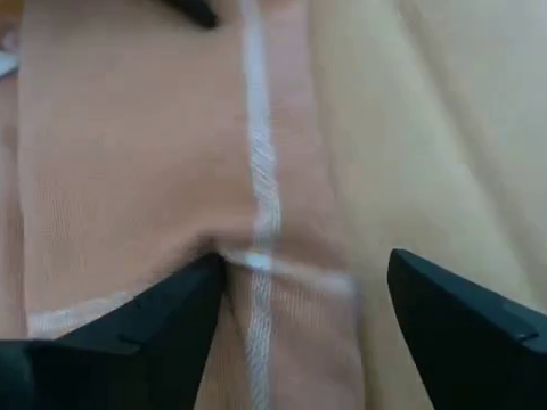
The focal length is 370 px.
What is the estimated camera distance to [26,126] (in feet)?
0.522

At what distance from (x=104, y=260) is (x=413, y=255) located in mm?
105

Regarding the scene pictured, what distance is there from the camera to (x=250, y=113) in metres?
0.139

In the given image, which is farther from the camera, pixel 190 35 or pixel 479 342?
pixel 190 35

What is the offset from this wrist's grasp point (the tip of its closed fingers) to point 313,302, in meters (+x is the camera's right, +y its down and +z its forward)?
(0.003, 0.011, 0.007)

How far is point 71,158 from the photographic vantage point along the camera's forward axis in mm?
148

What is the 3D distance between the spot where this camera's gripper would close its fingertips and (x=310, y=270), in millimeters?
11

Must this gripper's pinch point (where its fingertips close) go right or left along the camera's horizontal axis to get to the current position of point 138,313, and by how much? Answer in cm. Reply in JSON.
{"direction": "left", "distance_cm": 3.5}

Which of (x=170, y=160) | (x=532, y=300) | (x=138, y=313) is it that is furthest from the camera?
(x=170, y=160)

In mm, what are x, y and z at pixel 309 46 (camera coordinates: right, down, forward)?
(15, -65, 150)

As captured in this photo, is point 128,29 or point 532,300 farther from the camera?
point 128,29

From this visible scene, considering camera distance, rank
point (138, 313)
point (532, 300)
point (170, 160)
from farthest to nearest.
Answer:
point (170, 160) → point (532, 300) → point (138, 313)

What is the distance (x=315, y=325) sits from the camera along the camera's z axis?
11.4cm

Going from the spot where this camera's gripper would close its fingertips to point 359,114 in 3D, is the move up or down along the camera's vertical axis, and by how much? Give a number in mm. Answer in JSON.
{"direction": "up", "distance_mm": 54}

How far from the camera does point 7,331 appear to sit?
0.476 ft

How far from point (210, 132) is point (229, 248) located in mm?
45

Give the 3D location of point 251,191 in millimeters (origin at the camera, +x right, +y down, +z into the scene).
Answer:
(-8, -5, 129)

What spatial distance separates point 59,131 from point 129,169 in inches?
1.59

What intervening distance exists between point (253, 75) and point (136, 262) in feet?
0.272

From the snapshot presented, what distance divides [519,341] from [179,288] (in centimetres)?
6.3

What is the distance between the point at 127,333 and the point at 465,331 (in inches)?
2.45

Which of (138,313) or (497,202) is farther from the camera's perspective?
(497,202)

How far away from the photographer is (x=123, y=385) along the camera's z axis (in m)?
0.049

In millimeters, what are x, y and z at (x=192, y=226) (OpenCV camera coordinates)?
(-28, 7, 129)

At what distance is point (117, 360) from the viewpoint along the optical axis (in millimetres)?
48

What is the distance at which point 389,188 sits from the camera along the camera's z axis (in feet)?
0.418

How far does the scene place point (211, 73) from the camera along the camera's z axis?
0.483ft
